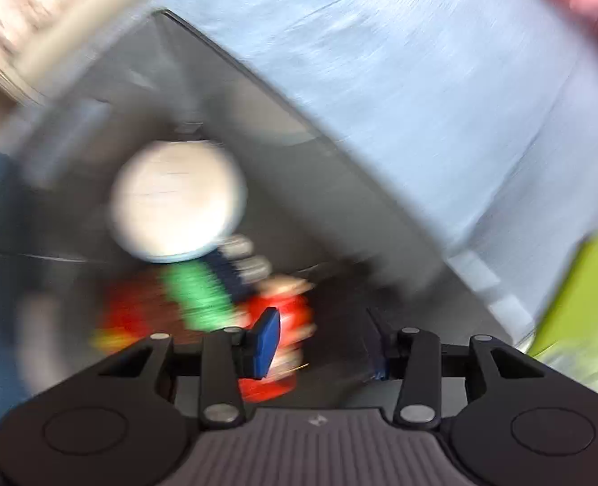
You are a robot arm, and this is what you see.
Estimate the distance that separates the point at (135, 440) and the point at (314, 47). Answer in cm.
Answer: About 39 centimeters.
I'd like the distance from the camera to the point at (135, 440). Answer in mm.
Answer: About 46 millimeters.
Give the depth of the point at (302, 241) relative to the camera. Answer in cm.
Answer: About 31 centimeters.
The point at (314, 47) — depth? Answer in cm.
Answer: About 33 centimeters.
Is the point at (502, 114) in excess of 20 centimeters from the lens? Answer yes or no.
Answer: Yes.
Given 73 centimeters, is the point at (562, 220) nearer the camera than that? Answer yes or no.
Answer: Yes.
